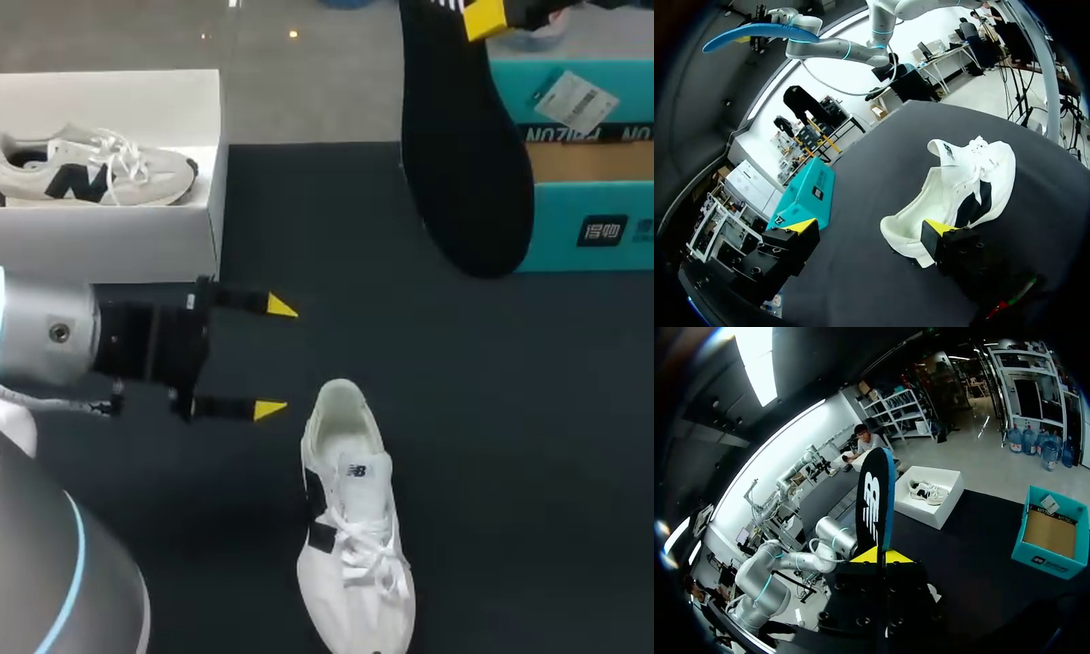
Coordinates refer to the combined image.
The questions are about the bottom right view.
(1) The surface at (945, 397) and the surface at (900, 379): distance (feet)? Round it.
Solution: About 10 feet
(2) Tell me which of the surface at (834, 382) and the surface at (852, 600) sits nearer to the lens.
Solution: The surface at (852, 600)
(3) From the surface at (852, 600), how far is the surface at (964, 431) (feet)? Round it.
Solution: About 13 feet
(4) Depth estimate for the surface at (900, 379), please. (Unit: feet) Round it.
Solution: About 8 feet
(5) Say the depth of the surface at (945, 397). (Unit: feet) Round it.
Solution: About 14 feet
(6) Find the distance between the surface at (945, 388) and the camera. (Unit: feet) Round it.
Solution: About 13 feet
